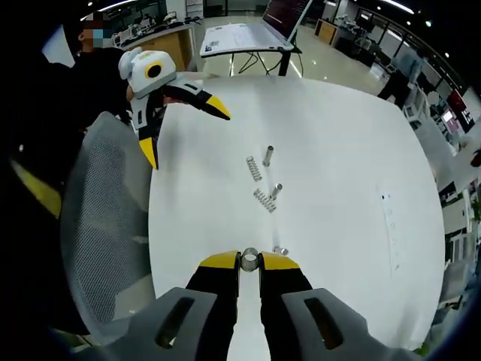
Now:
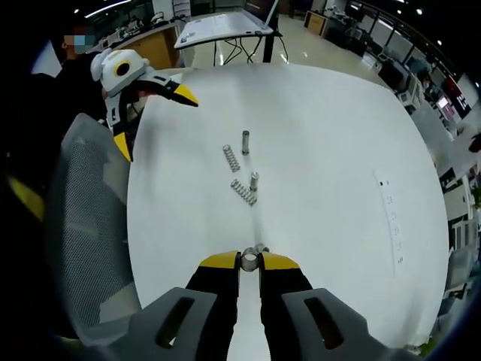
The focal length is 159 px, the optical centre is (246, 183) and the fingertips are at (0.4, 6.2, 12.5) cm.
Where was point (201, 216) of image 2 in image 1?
[225, 220]
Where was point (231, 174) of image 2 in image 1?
[254, 183]
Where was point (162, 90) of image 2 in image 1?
[192, 99]
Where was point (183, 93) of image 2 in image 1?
[215, 105]
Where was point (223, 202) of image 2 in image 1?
[245, 209]
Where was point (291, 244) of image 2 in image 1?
[302, 248]
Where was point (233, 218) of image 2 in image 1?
[254, 223]
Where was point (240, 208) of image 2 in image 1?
[262, 215]
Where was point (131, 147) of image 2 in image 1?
[156, 153]
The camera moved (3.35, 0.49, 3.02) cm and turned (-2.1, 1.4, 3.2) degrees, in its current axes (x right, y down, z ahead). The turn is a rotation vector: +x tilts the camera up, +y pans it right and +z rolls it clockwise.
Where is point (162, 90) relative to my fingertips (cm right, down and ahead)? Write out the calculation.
Same point in image 1: (192, 99)
Lens distortion: too large to triangulate
Depth ≈ 20.0 cm
Right of the camera ≈ -13.6 cm
Down from the camera ≈ -15.2 cm
From the fingertips = (right, down, depth) − fingertips = (-13.6, -15.2, 20.0) − (0.4, 6.2, 12.5) = (-14.0, -21.4, 7.5) cm
Would the fingertips close on that exact spot? no
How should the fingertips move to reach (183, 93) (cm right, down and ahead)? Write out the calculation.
Same point in image 1: (215, 105)
Lens distortion: too large to triangulate
Depth ≈ 20.6 cm
Right of the camera ≈ -9.9 cm
Down from the camera ≈ -14.1 cm
From the fingertips = (right, down, depth) − fingertips = (-9.9, -14.1, 20.6) − (0.4, 6.2, 12.5) = (-10.3, -20.3, 8.1) cm
Would the fingertips close on that exact spot? no
